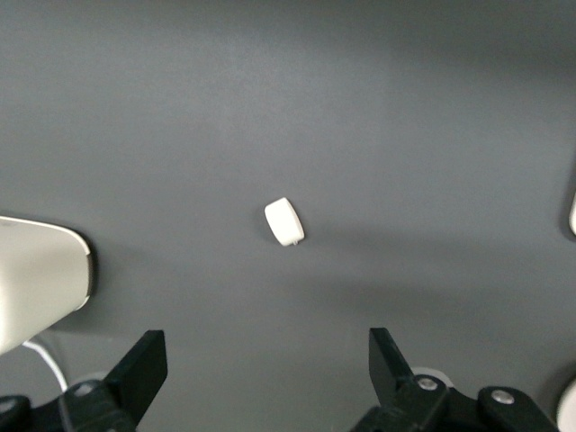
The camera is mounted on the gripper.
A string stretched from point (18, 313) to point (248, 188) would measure 31.9 centimetres.
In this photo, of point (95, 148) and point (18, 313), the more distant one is point (95, 148).
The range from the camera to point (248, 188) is 49.7 centimetres.
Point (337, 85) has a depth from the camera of 45.6 centimetres.
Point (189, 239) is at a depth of 52.1 centimetres.
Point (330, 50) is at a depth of 44.8 centimetres.
